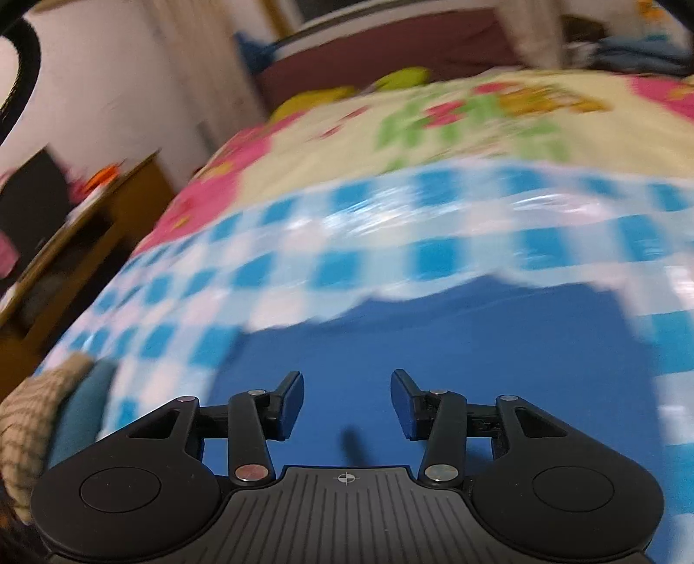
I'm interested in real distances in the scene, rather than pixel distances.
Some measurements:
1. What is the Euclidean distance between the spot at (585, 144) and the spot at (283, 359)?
around 20.7 in
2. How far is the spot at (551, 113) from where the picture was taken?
around 18.2 in
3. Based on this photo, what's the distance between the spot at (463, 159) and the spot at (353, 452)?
around 14.1 in
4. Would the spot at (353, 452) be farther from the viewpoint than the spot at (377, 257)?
no
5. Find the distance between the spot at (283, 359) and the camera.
around 10.9 in
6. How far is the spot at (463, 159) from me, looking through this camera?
around 14.4 in
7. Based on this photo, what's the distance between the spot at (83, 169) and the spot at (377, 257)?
around 61.6 in
